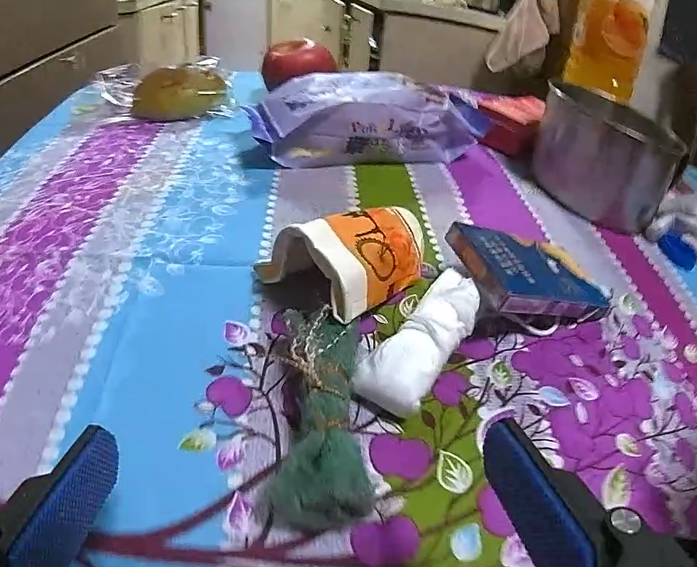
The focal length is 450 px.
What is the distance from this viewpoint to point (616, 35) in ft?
1.261

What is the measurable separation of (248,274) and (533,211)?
9.13 inches

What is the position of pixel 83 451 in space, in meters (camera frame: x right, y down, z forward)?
(-0.064, 0.041, 0.089)

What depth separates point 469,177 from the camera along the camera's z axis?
361mm

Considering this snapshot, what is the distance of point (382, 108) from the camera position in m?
0.324

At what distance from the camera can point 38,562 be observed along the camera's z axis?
0.187 ft

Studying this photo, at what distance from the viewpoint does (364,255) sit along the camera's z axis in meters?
0.203

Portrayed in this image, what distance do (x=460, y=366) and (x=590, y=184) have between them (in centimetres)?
22.6

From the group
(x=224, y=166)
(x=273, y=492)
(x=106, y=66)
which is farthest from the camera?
(x=106, y=66)

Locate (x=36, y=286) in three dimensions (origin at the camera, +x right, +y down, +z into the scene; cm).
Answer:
(-17.6, 0.0, 21.0)

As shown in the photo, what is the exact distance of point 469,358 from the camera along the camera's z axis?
0.692 feet

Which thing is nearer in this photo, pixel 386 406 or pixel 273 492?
pixel 273 492

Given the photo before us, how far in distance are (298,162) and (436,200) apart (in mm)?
107

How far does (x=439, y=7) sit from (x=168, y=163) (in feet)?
4.499

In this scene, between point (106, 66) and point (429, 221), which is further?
point (106, 66)

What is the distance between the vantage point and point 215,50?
8.348ft

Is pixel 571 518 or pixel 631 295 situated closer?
pixel 571 518

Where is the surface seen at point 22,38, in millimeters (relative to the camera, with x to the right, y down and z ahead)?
(-521, -421, 509)

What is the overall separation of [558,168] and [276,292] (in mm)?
268

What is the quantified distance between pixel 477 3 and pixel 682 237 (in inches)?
59.84

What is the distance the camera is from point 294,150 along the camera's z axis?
1.072 ft

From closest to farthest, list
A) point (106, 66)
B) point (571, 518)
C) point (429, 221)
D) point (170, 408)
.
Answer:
point (571, 518) → point (170, 408) → point (429, 221) → point (106, 66)

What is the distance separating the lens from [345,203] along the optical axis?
30.4cm
